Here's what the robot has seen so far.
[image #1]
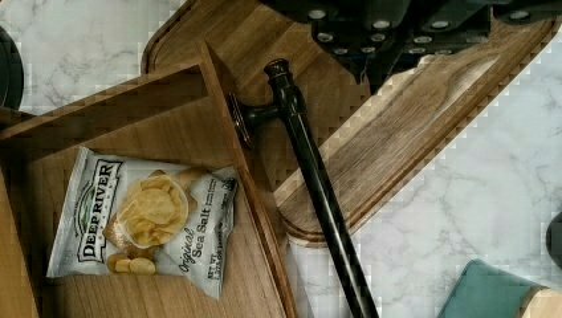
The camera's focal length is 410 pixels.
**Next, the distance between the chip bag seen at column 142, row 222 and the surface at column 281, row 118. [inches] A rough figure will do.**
about 6 inches

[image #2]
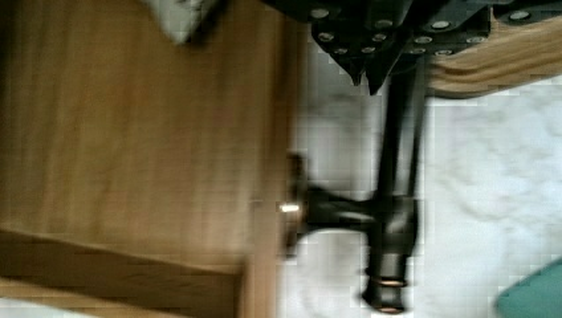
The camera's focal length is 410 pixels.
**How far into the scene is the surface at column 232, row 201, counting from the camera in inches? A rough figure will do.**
about 10 inches

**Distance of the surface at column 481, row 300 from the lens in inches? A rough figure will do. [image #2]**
about 11 inches

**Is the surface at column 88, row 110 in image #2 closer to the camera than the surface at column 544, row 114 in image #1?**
yes

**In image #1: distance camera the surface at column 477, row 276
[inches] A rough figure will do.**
about 15 inches

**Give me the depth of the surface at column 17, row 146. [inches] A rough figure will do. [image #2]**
about 11 inches

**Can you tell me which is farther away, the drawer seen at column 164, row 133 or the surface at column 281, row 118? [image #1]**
the drawer seen at column 164, row 133

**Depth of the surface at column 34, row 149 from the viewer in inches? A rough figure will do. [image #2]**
about 11 inches

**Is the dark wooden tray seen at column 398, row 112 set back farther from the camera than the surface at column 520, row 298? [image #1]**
yes

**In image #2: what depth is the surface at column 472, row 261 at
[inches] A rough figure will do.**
about 11 inches

